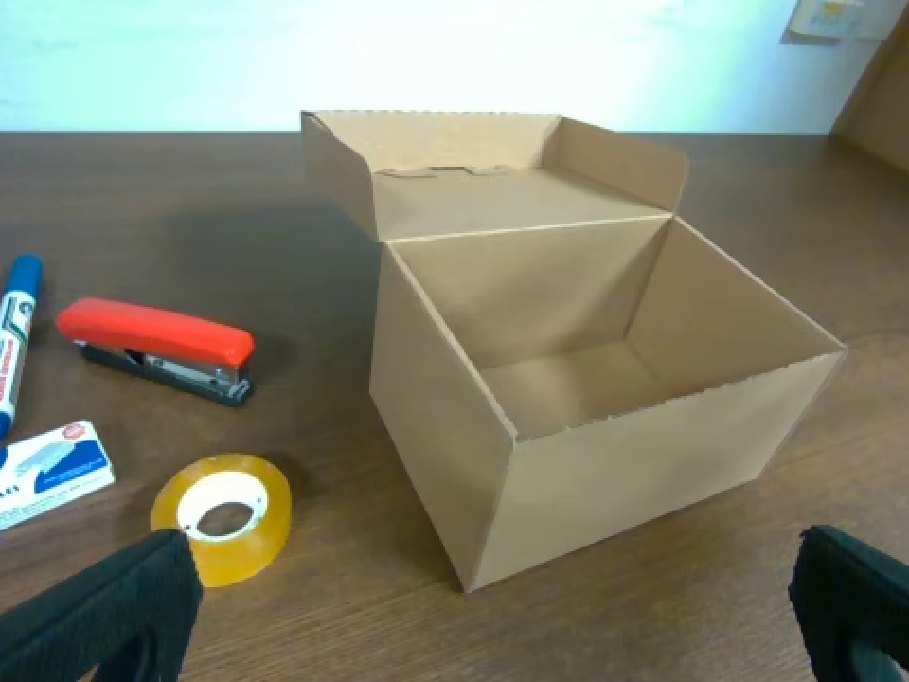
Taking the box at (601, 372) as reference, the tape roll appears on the left side in the photo.
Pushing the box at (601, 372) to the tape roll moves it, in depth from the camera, closer
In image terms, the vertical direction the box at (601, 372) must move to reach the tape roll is down.
